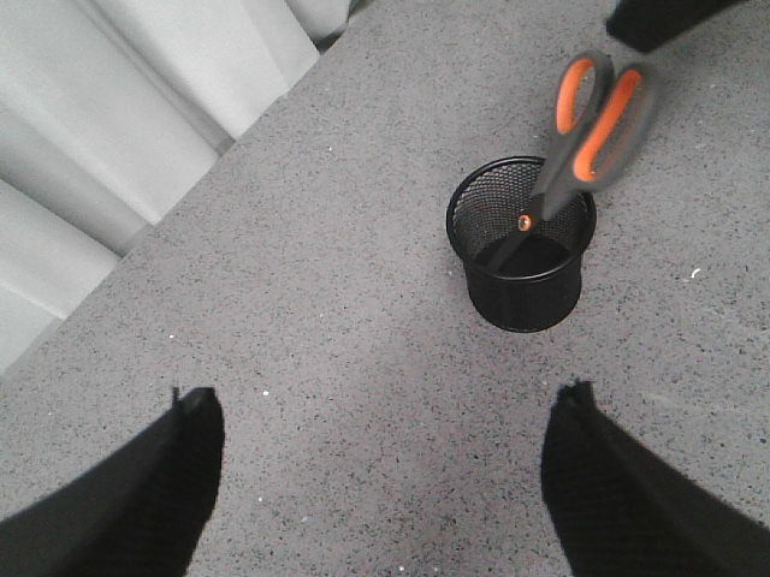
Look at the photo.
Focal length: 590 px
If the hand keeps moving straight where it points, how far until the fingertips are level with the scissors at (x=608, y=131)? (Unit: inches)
9.1
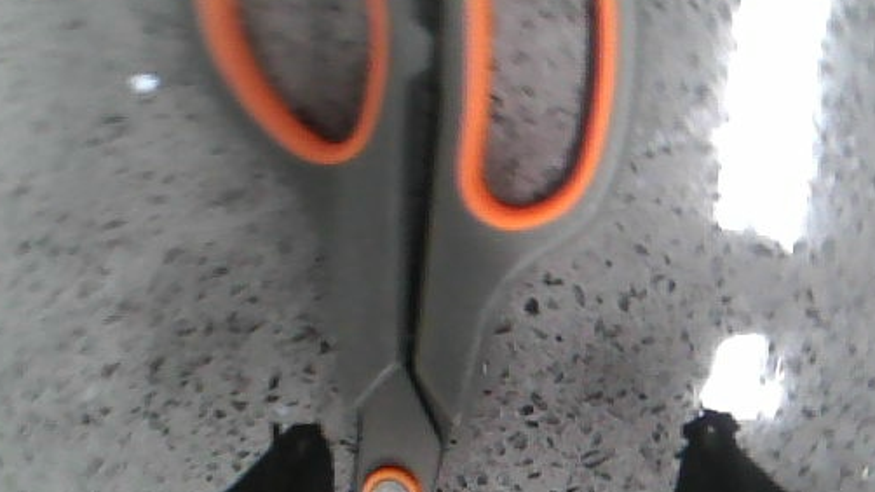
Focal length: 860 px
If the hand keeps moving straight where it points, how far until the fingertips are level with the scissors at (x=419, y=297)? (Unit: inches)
1.7
